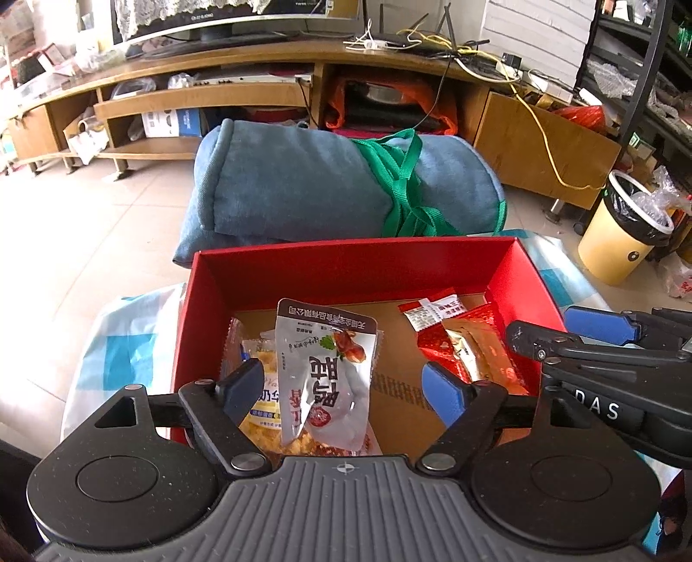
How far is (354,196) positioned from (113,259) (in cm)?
69.7

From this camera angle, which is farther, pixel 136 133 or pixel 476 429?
pixel 136 133

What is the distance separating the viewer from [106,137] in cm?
76.7

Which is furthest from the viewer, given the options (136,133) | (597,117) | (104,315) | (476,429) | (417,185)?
(136,133)

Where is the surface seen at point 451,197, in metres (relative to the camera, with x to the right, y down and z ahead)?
(0.121, -0.108, 0.346)

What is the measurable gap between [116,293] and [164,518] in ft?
2.442

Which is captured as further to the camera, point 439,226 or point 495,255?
point 439,226

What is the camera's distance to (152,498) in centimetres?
4.4

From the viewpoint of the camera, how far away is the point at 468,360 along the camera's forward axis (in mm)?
216

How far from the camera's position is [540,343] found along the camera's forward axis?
141mm

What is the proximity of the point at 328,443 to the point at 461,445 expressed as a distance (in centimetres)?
12.8

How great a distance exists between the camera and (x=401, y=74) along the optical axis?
67.9cm

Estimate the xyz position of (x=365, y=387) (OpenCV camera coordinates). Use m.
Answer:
(0.012, 0.058, 0.191)

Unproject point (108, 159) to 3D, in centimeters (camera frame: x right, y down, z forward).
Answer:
(-95.5, -53.3, 96.6)

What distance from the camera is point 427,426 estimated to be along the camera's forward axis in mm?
228

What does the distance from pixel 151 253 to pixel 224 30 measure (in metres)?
0.747

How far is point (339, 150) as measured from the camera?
13.39 inches

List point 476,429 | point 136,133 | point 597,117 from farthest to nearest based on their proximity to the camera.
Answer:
point 136,133 → point 597,117 → point 476,429

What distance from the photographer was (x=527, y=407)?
0.085m

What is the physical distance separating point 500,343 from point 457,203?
180mm

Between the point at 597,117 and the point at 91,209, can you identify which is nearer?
the point at 597,117

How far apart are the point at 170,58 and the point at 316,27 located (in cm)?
49.0

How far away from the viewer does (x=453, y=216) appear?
34.3 cm
